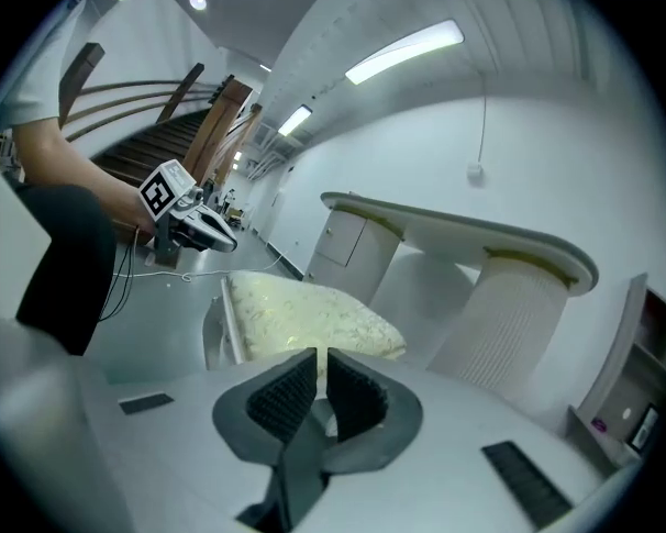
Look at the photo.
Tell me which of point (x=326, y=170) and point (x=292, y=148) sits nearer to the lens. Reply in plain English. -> Pretty sure it's point (x=326, y=170).
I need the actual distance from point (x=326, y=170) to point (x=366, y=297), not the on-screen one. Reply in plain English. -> Looks like 1.97 m.
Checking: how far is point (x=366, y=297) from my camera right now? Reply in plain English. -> I'd estimate 0.78 m.
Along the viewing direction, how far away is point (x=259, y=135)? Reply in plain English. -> 3.27 m, roughly.
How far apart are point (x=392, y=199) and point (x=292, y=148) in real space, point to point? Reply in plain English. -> ~3.63 m
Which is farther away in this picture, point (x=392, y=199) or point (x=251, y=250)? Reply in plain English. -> Probably point (x=251, y=250).
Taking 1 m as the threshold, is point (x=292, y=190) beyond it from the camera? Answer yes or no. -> Yes
